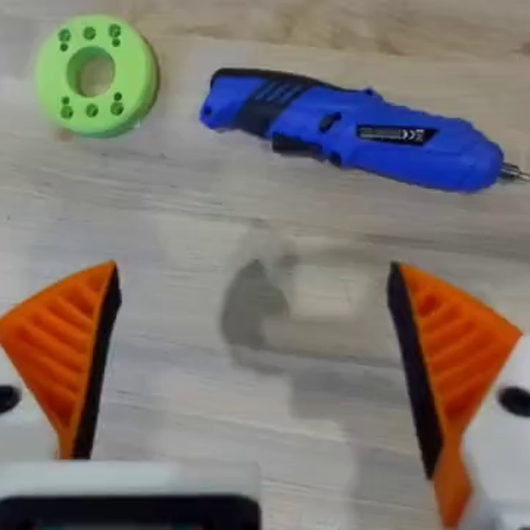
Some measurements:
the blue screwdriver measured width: 5.1 centimeters.
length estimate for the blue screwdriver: 22.0 centimeters.
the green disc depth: 39.9 centimeters.
